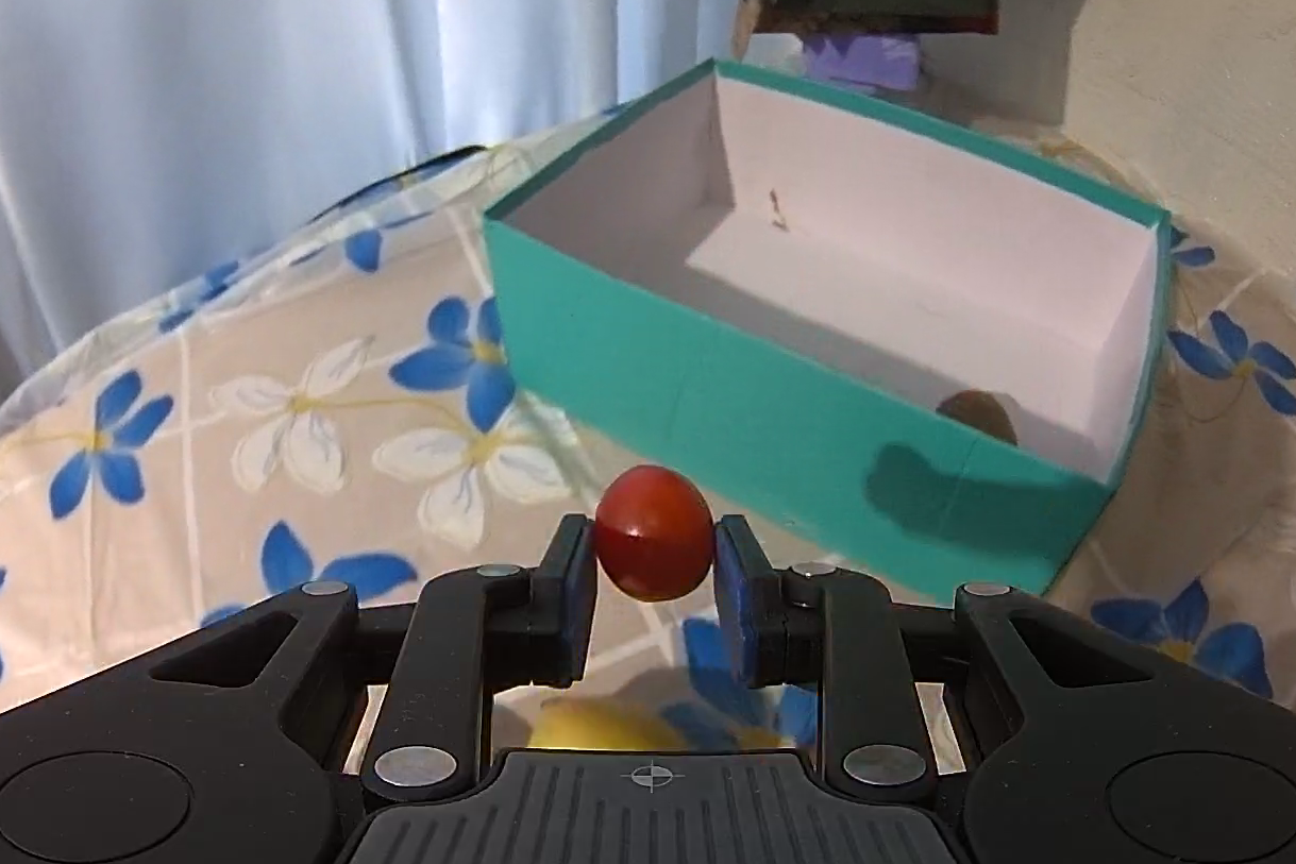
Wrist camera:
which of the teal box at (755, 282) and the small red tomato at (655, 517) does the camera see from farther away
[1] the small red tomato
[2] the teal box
2
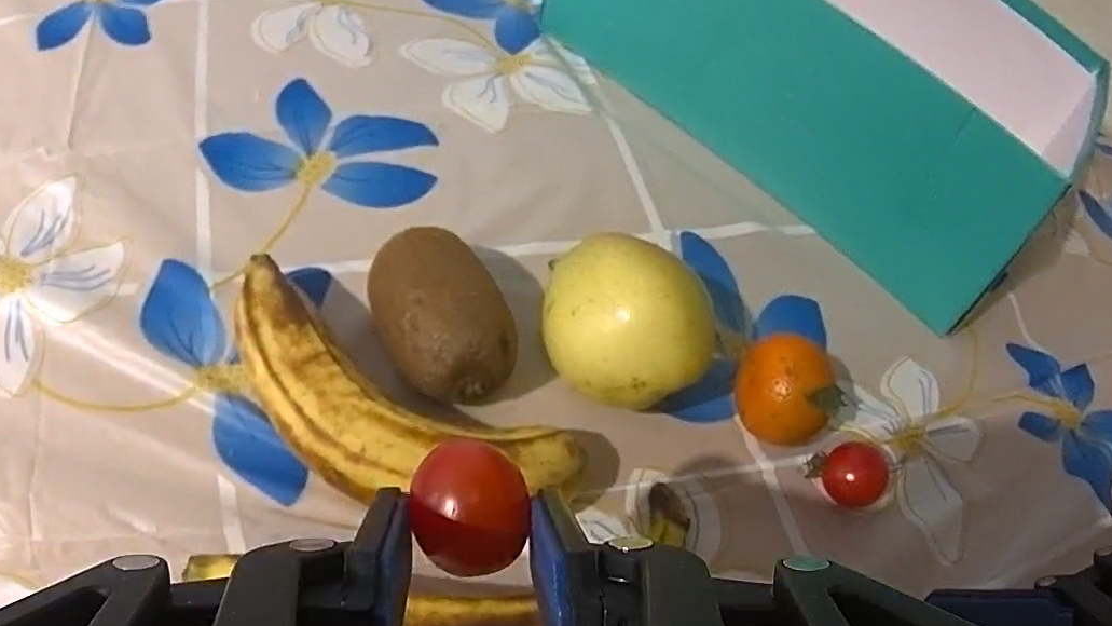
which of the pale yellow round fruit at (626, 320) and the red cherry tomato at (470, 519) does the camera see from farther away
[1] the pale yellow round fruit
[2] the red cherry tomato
1
